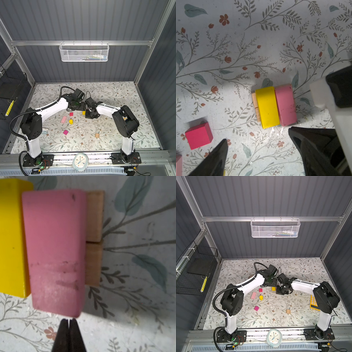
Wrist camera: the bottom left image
- Is the distance from the camera to point 0,344 greater than the distance to point 80,180? Return a boolean.
- true
- Identify whichever of point 117,343 and point 42,213 lies farther from the camera. Reply in plain English.
- Out of point 117,343 and point 42,213, the one further from the camera is point 117,343.
- Determine the distance from point 42,213 to the pink bar near 56,248. Give it in centimetres. Reply in plain English.
- Between point 42,213 and the pink bar near 56,248, the distance is 1.7 cm.
